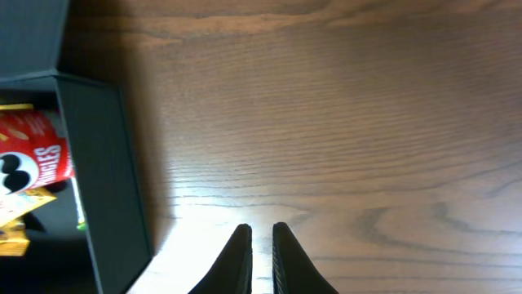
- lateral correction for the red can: left
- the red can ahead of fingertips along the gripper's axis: 108mm
